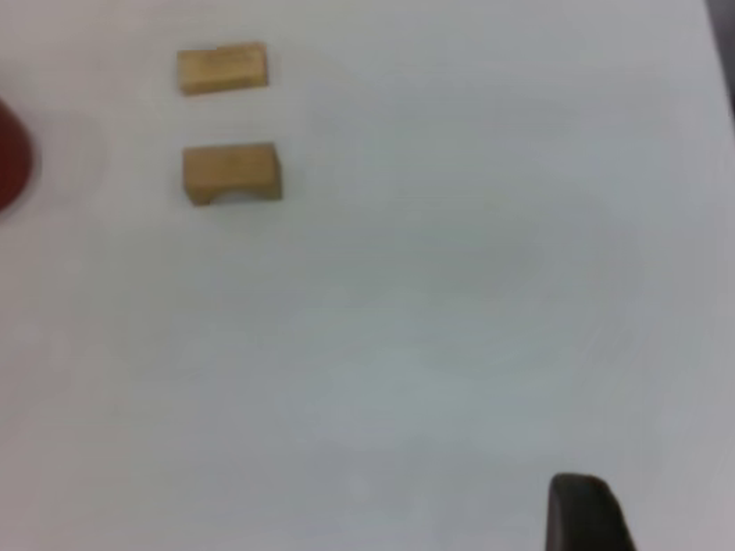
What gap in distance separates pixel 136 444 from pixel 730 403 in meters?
0.362

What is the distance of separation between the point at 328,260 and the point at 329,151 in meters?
0.084

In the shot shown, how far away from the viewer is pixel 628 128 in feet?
1.951

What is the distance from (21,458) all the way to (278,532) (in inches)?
6.45

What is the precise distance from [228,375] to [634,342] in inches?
10.10

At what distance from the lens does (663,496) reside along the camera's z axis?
1.609ft

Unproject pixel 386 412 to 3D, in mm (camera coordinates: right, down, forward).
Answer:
(12, 85, 519)

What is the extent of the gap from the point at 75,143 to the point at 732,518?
49.3 cm

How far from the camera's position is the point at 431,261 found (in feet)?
1.835

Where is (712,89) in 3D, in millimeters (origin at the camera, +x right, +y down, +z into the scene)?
(245, -132, 605)

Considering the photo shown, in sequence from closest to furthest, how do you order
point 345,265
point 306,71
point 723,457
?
point 723,457 → point 345,265 → point 306,71

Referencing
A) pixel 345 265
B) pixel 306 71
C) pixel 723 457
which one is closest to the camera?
pixel 723 457

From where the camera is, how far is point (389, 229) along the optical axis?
0.570 metres

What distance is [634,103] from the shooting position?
1.977 ft

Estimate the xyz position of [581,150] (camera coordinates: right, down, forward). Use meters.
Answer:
(0.149, -0.087, 0.589)

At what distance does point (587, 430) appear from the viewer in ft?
1.669

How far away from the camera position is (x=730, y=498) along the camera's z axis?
1.604ft

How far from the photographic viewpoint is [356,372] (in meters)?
0.530

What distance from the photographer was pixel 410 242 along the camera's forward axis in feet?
1.856

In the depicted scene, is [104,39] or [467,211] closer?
[467,211]

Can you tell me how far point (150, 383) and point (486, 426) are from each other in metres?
0.211

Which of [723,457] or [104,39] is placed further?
[104,39]

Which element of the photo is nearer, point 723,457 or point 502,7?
point 723,457
